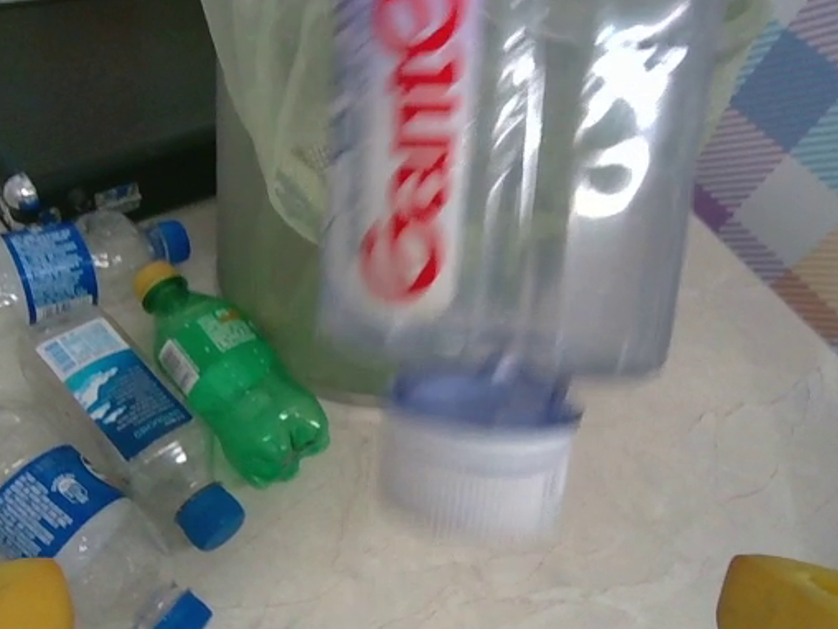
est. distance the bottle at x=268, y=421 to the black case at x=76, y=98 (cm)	28
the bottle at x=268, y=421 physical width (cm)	5
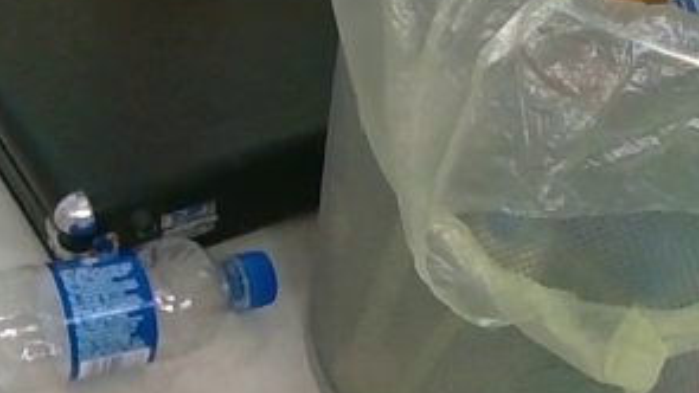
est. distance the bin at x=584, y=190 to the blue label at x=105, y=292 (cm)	26
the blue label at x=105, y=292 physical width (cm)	4
